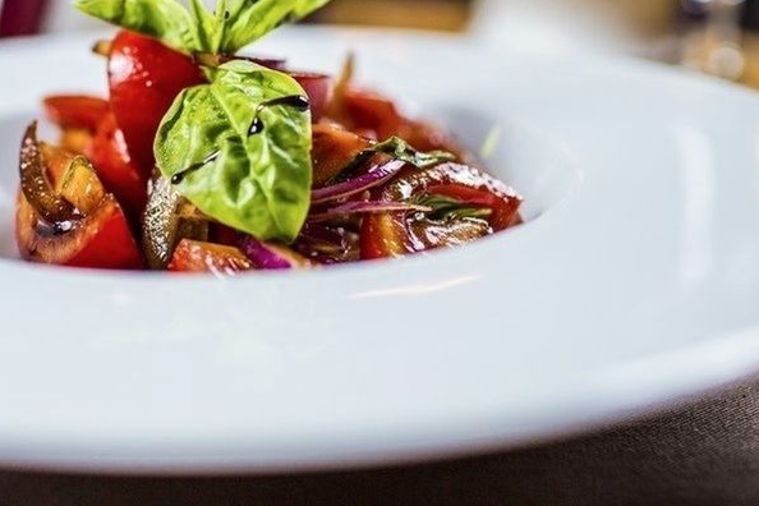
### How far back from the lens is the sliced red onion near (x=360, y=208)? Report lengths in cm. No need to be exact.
About 45 centimeters.

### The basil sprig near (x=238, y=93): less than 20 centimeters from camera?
No.

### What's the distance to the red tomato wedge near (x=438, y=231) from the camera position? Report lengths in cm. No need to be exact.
About 46 centimeters.

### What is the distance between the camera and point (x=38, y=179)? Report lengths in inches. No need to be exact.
About 19 inches.

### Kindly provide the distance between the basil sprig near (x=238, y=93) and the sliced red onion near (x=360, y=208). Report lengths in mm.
About 42 millimeters.

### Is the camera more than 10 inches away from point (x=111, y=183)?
Yes.

